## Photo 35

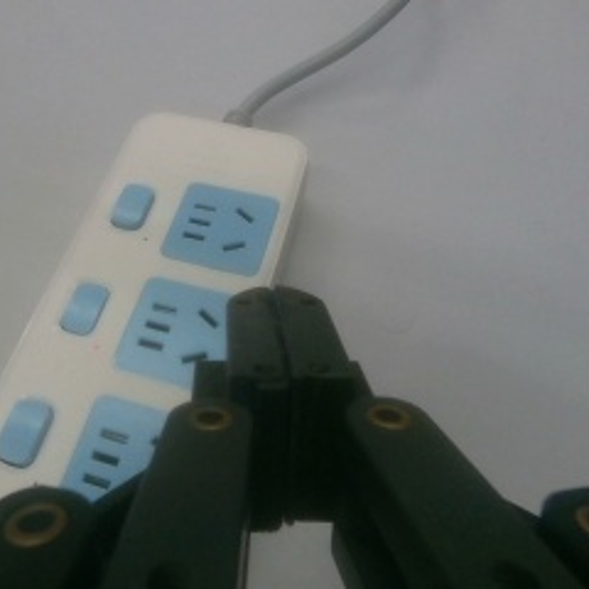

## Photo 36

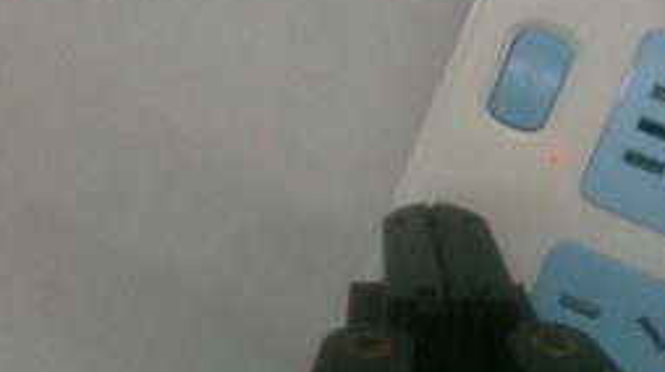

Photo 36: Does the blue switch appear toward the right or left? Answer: right
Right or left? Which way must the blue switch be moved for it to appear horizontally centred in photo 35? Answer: right
